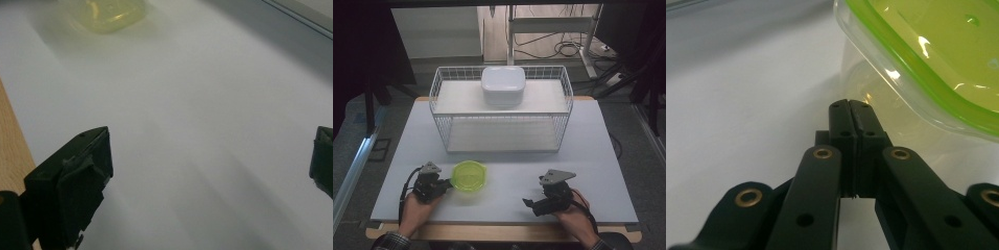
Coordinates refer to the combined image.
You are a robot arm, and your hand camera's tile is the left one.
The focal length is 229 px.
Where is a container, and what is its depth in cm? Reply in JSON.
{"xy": [104, 11], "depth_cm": 22.8}
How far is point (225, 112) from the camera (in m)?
0.16
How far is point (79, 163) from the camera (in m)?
0.07
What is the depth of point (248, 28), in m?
0.21
